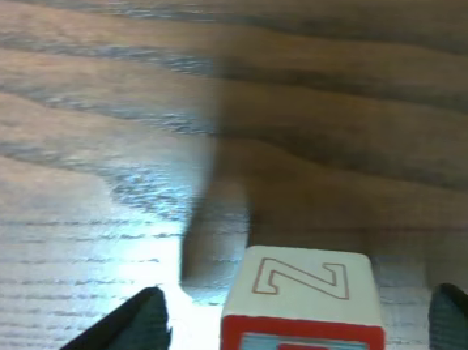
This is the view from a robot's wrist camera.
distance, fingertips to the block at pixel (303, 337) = 2.2 cm
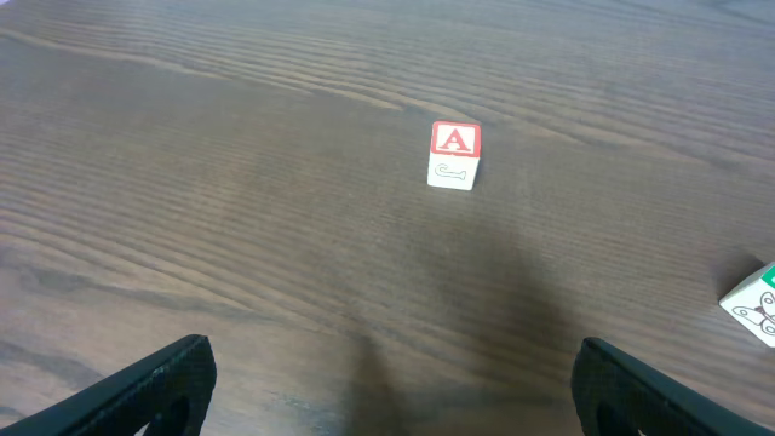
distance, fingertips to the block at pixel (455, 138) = 17.4 cm
